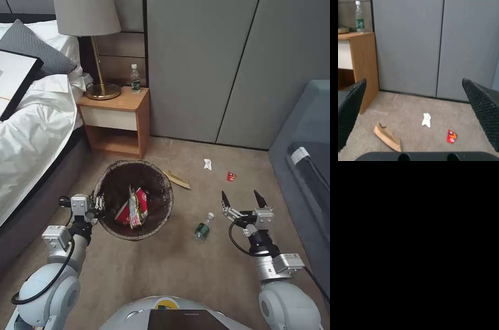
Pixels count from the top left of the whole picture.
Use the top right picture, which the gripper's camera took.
Actual length of the brown paper at x=388, y=137, please. [meters] Digits only.

0.205

